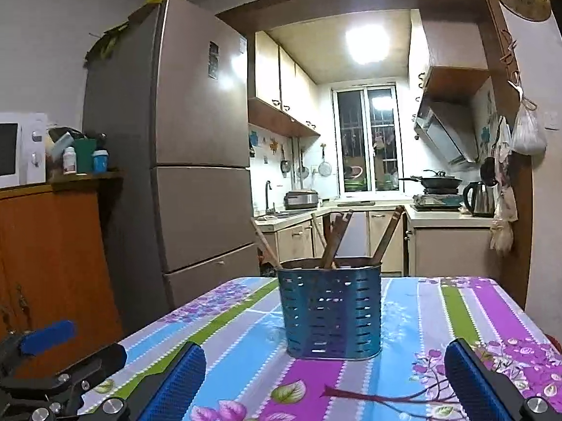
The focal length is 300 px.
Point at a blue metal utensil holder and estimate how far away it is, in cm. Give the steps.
Pixel: (331, 308)
Endpoints: (282, 310), (380, 307)
Size in the image = √((380 − 282)² + (310 − 307)²) = 98 px
True size ≈ 14.1 cm
Distance from the camera = focal length × true size ÷ size in the image = 300 × 14.1 ÷ 98 = 43.2 cm
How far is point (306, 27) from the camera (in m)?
1.91
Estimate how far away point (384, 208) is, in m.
3.02
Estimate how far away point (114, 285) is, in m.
1.00
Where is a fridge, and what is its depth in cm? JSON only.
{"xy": [166, 97], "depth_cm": 79.5}
